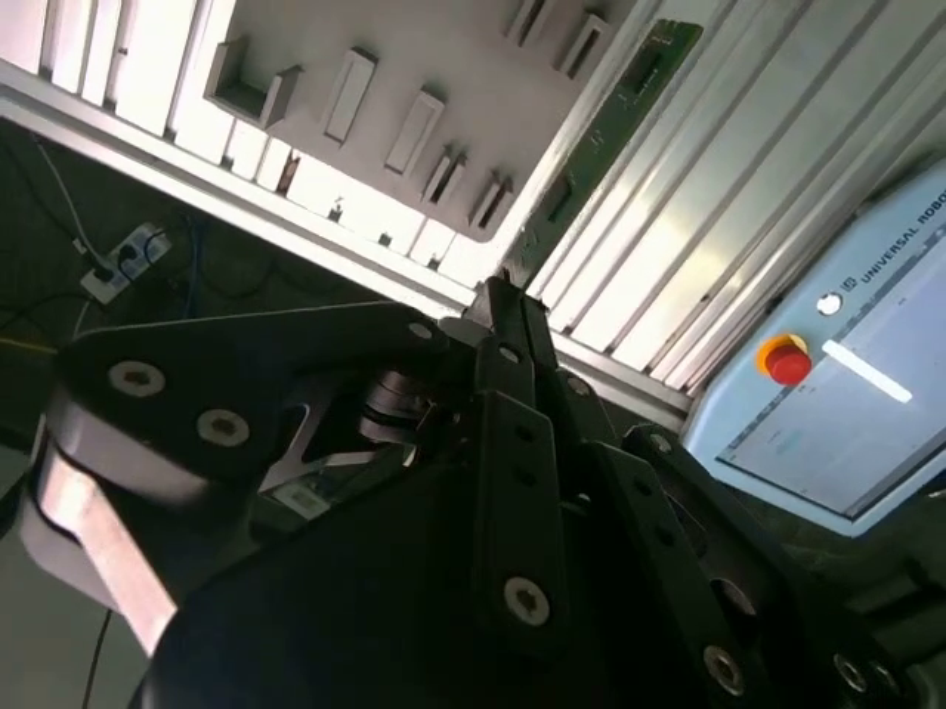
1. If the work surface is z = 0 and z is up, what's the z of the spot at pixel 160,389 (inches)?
14 inches
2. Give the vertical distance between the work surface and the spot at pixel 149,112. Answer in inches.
0 inches
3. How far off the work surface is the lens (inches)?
16 inches
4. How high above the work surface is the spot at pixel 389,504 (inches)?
14 inches
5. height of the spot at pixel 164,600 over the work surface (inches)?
14 inches
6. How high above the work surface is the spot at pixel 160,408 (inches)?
14 inches
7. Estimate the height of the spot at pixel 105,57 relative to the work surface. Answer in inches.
0 inches
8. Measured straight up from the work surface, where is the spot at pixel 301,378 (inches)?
13 inches
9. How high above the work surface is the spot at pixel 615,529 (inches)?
14 inches
